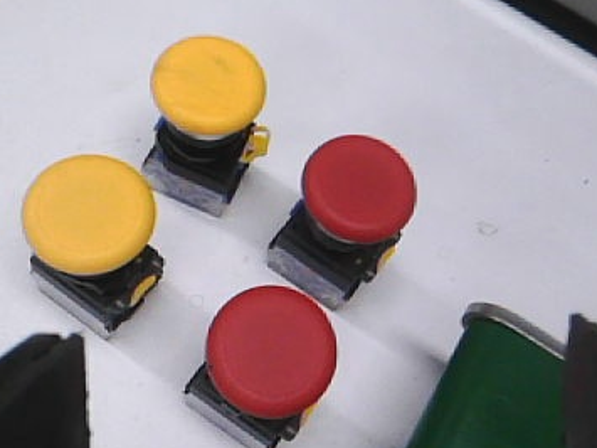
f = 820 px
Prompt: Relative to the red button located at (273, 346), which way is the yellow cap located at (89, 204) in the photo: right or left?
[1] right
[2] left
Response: [2]

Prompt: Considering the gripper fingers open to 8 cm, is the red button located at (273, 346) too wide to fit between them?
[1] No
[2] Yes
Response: [1]

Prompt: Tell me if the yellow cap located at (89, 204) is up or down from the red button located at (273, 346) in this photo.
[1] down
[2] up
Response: [2]

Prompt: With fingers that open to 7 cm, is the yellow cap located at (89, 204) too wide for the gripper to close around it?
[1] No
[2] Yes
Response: [1]

